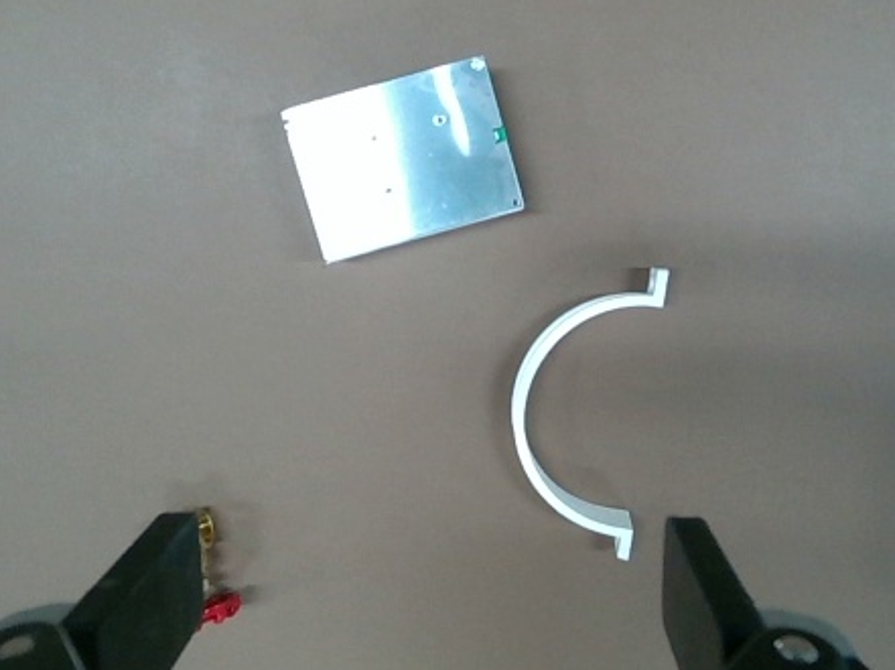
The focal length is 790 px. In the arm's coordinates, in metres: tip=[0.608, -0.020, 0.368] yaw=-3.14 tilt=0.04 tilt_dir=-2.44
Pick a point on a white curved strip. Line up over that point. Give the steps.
White curved strip: pixel (603, 518)
Spot straight below the gripper: (449, 320)
Error right in the image ≈ 0.103 m
Error up in the image ≈ -0.137 m
Image right, in the arm's axes = (cos(yaw), sin(yaw)) = (cos(-3.14), sin(-3.14)) = (-1.000, -0.002)
Image up, in the arm's axes = (-sin(yaw), cos(yaw)) = (0.002, -1.000)
Move = error right × image right + error up × image up = 0.103 × (-1.000, -0.002) + (-0.137) × (0.002, -1.000) = (-0.103, 0.137) m
New position = tip + move = (0.608, -0.020) + (-0.103, 0.137) = (0.505, 0.117) m
Distance to move = √((-0.103)² + 0.137²) = 0.171 m
Lined up to begin with (within 0.02 m)? 0.171 ≥ 0.02, so no
